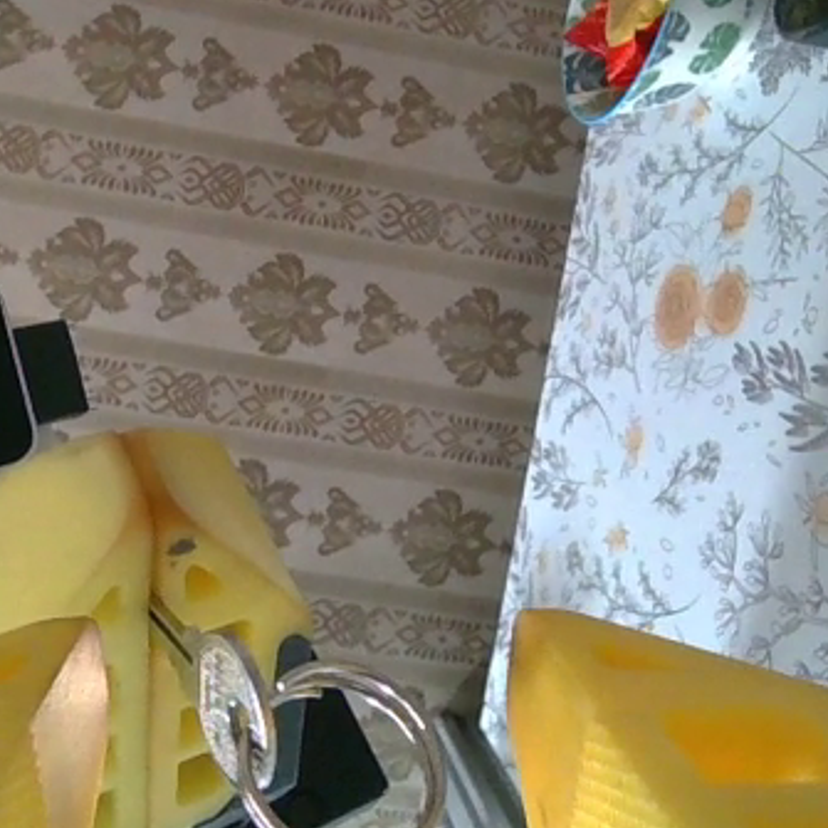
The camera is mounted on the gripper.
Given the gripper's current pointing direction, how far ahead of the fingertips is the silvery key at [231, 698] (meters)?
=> 0.021 m
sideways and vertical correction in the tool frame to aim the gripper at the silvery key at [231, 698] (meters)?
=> Left by 0.009 m, then down by 0.028 m
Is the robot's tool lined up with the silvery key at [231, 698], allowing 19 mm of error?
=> No
